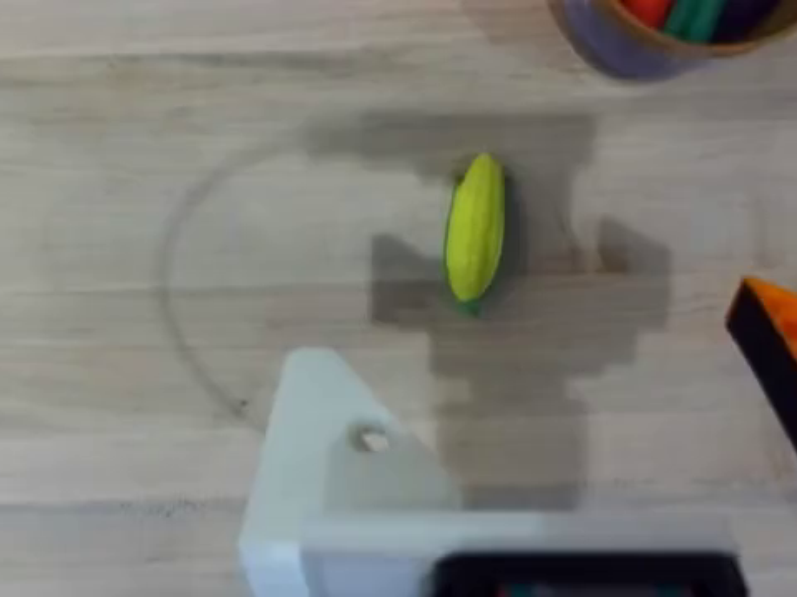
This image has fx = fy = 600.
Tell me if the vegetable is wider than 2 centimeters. yes
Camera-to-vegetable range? 35.5 centimeters
